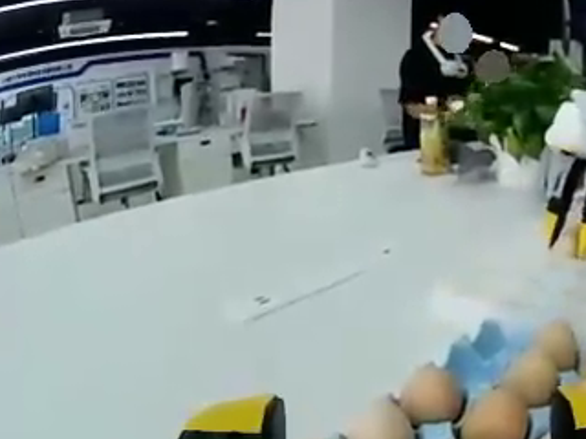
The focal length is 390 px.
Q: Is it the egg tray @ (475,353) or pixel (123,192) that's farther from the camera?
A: Pixel (123,192)
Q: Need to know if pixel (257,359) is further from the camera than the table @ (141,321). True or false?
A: False
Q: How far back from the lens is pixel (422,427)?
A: 7.9 inches
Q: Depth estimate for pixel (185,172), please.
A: 103.8 inches
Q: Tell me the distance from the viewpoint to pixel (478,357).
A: 10.5 inches
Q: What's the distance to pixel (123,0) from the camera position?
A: 163.9 inches
